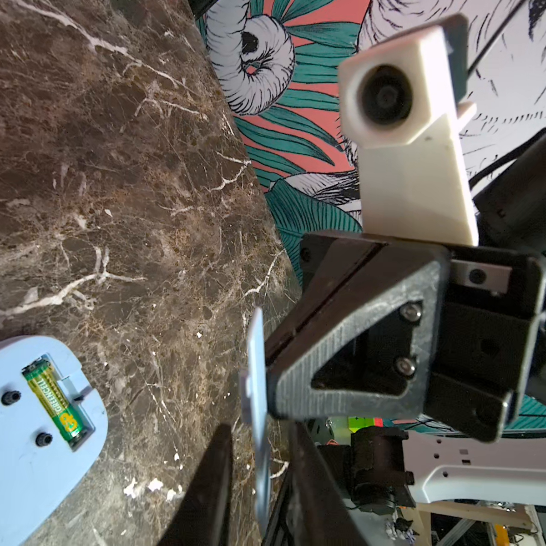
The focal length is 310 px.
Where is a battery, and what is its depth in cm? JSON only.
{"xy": [56, 401], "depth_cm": 18.7}
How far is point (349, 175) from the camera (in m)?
0.62
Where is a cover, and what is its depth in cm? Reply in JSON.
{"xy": [258, 377], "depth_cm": 8.4}
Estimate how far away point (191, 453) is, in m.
0.31
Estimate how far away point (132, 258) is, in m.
0.31
